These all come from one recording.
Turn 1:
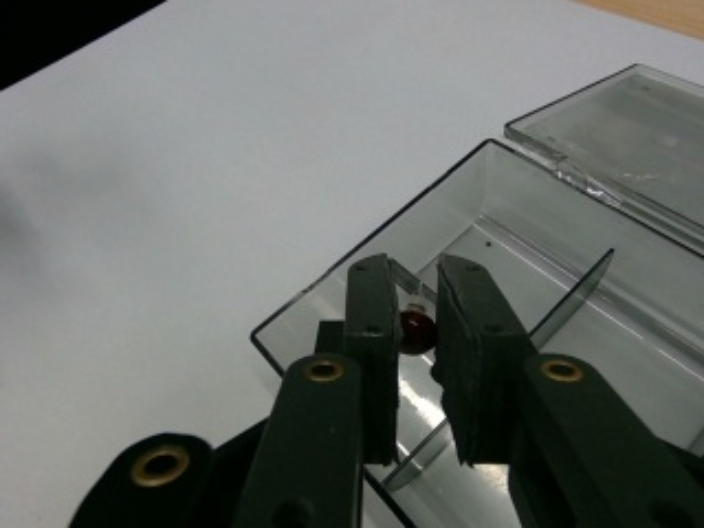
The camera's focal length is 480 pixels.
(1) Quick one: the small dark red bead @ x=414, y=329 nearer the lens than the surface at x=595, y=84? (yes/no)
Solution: yes
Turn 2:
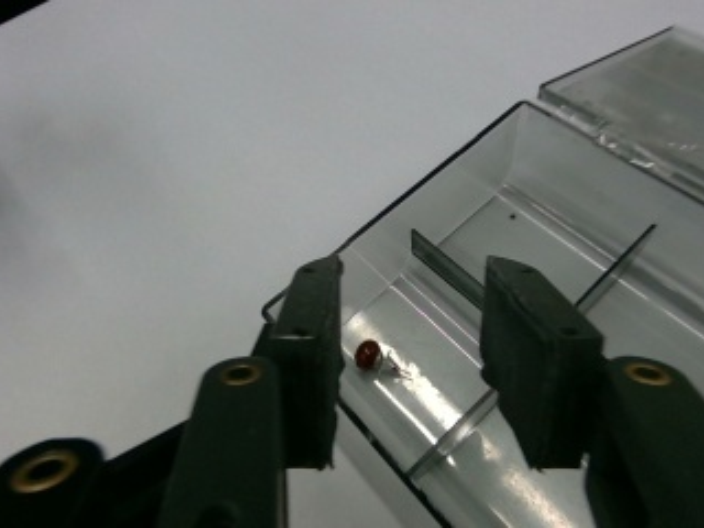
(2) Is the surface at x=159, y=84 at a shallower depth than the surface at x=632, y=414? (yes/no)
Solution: no
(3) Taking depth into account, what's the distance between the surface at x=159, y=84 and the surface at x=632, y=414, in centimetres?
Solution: approximately 30 cm
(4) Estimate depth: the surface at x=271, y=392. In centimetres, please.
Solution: approximately 7 cm
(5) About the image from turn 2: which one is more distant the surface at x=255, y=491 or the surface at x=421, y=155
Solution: the surface at x=421, y=155
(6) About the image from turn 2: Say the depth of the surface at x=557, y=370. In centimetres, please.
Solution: approximately 7 cm
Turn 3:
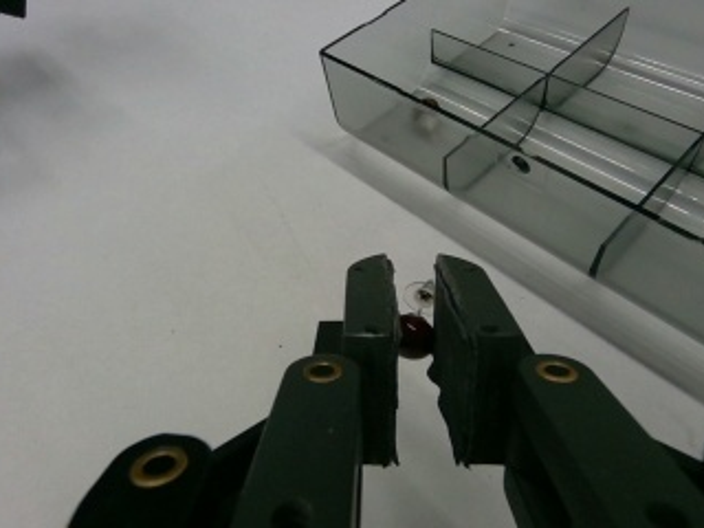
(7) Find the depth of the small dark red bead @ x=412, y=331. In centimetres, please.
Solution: approximately 10 cm
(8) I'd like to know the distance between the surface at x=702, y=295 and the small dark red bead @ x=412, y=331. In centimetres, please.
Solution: approximately 8 cm
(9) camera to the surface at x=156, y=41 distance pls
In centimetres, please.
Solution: approximately 30 cm
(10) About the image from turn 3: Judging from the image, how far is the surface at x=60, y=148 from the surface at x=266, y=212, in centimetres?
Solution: approximately 13 cm
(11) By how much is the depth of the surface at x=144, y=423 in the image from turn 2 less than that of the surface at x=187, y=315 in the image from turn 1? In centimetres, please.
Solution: 5 cm
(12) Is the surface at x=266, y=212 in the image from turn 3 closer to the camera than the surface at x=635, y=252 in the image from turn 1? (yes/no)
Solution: no
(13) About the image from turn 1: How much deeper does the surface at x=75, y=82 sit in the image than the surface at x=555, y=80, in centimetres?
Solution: approximately 10 cm
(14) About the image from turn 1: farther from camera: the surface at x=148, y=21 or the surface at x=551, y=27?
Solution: the surface at x=148, y=21
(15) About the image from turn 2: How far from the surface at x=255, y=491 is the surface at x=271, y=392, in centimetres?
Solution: approximately 2 cm
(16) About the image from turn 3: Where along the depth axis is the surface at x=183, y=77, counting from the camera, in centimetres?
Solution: approximately 27 cm
